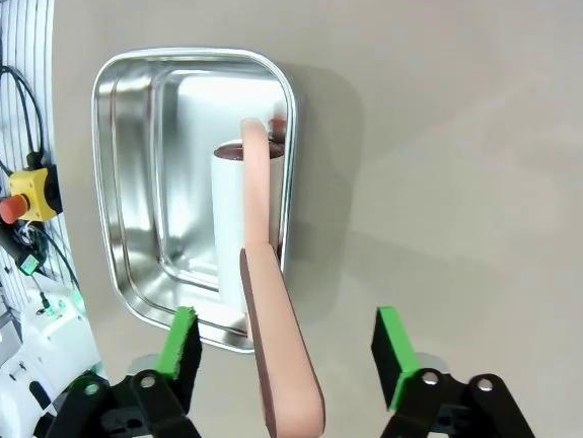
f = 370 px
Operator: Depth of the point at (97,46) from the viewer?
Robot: 24.0 cm.
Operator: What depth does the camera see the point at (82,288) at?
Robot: 35.0 cm.
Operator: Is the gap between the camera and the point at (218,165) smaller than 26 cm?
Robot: Yes.
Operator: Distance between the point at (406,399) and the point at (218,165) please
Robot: 15.2 cm.
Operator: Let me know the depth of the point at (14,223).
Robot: 57.0 cm.
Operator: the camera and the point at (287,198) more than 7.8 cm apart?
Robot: Yes.
